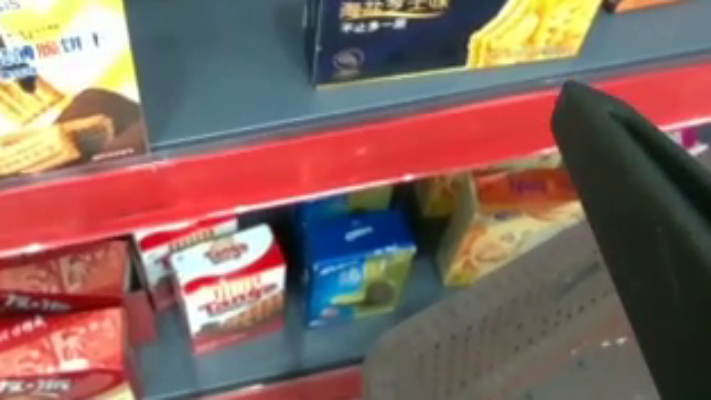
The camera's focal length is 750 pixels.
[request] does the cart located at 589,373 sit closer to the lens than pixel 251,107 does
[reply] No
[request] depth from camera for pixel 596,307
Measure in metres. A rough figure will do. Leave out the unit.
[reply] 0.52
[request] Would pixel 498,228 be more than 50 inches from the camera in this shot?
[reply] No
